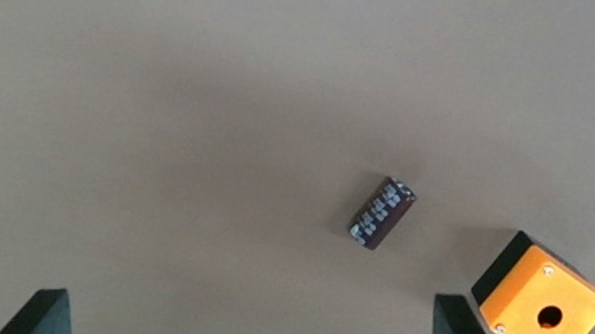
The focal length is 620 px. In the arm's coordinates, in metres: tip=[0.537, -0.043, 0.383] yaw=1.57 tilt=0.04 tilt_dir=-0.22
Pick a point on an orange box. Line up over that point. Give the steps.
Orange box: pixel (543, 299)
Going straight down, the gripper lands at: (285, 83)
Gap right in the picture ≈ 0.212 m
Gap up in the picture ≈ -0.177 m
Picture right, in the arm's axes = (cos(yaw), sin(yaw)) = (cos(1.57), sin(1.57)) = (0.001, 1.000)
Picture up, in the arm's axes = (-sin(yaw), cos(yaw)) = (-1.000, 0.001)
Move = gap right × picture right + gap up × picture up = 0.212 × (0.001, 1.000) + (-0.177) × (-1.000, 0.001) = (0.177, 0.212) m
Target = tip + move = (0.537, -0.043) + (0.177, 0.212) = (0.714, 0.169) m
Distance to move = √(0.177² + 0.212²) = 0.276 m
Lined up before the move (within 0.02 m)? 0.276 ≥ 0.02, so no
